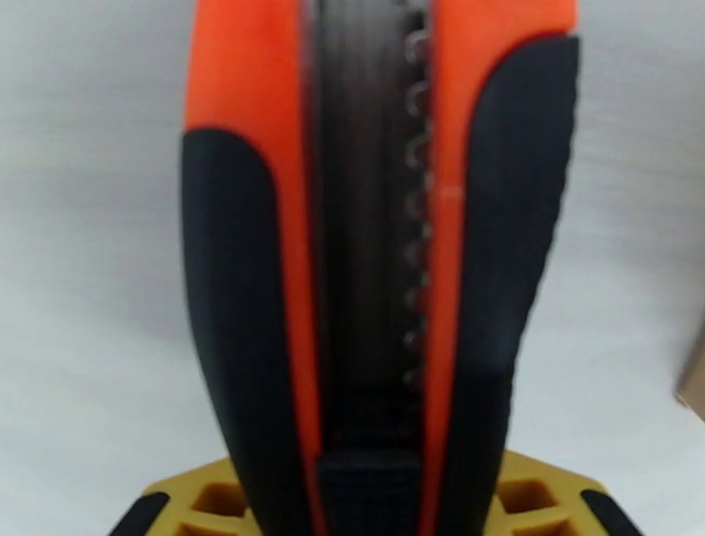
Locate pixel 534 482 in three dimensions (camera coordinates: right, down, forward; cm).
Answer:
(3.2, 3.8, 6.7)

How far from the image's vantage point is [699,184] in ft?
0.329

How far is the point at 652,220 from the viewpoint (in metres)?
0.103

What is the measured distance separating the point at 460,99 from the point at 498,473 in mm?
44

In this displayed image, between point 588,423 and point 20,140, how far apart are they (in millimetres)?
192

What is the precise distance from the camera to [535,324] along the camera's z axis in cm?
11.2

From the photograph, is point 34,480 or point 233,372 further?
point 34,480

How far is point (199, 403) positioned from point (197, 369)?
0.012 metres

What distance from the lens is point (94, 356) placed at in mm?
113

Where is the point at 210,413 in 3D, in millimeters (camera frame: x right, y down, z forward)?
(-41, 42, 119)

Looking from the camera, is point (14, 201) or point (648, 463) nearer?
point (14, 201)

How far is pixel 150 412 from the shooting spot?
11.9 cm

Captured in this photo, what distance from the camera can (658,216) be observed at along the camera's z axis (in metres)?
0.103

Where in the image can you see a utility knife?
[364, 196]

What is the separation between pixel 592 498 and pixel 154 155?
11.3 cm

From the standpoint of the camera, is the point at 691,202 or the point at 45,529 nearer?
the point at 691,202

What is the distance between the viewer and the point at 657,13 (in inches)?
3.28

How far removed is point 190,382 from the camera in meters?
0.115
